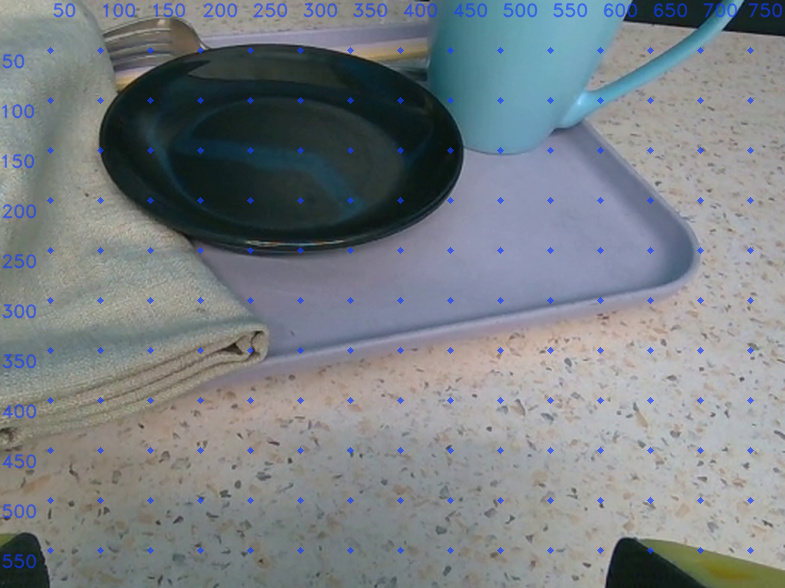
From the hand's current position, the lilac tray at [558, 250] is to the right.
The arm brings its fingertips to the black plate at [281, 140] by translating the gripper 0.8 inches to the left, 1.5 inches up and 8.2 inches forward.
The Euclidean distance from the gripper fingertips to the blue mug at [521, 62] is 9.2 inches.
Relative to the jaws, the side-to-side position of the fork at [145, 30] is 3.7 inches to the left.
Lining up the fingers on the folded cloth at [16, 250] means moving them 3.8 inches to the left and 0.8 inches up.
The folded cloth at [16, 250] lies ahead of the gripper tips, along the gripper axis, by 4.1 inches.
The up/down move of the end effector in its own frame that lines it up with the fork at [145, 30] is 3.3 inches up.
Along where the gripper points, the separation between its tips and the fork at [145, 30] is 10.5 inches.
